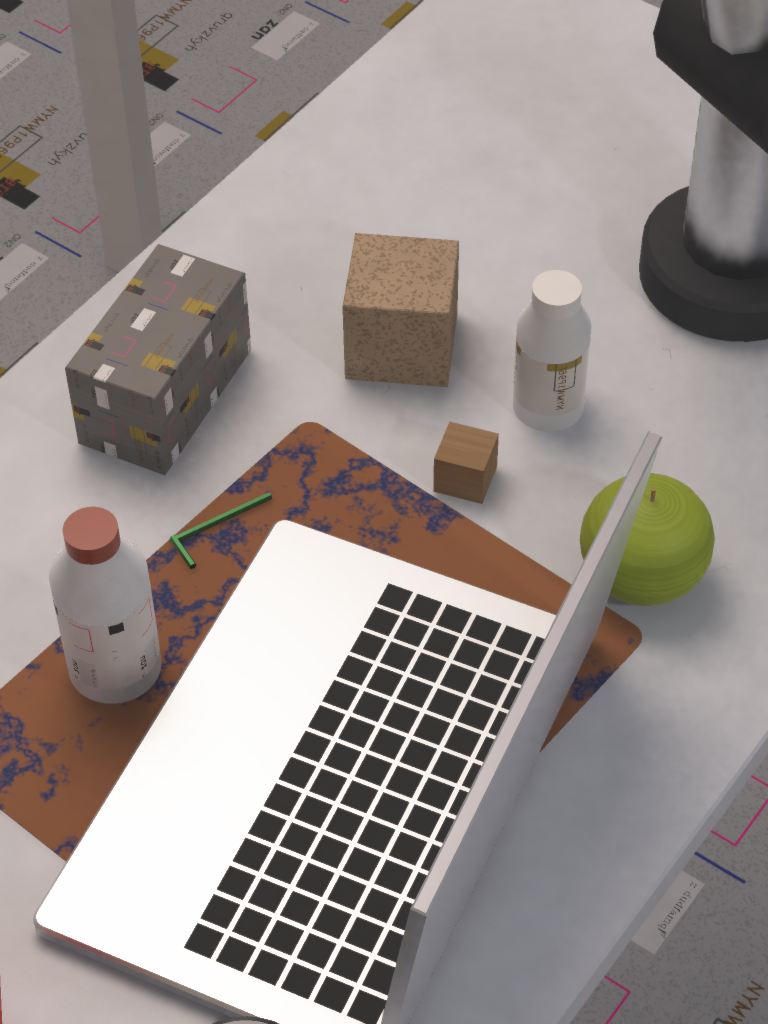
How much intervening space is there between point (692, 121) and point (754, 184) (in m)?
0.228

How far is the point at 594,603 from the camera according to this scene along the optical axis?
1181 mm

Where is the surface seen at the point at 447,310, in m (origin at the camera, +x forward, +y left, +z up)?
(1.384, -0.040, 0.126)

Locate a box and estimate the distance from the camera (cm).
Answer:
(159, 358), 135.6 cm

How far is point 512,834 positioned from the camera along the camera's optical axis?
1.229 metres

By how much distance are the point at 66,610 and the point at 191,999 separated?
22.2 cm

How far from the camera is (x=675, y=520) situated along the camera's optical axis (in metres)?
1.276

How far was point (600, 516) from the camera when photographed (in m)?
1.289

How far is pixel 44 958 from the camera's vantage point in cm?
118.4

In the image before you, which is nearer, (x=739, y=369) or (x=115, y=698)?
(x=115, y=698)

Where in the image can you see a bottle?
[552,354]

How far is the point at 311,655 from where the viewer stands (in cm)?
129.0

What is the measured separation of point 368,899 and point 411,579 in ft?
0.710

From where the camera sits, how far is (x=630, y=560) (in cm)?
127.5

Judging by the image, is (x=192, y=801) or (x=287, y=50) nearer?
(x=192, y=801)

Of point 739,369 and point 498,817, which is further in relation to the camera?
point 739,369

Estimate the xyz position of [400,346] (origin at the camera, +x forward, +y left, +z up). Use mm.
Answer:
(1410, -10, 105)

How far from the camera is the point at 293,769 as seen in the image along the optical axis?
4.068 feet

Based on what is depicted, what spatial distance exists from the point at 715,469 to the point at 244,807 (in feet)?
1.248
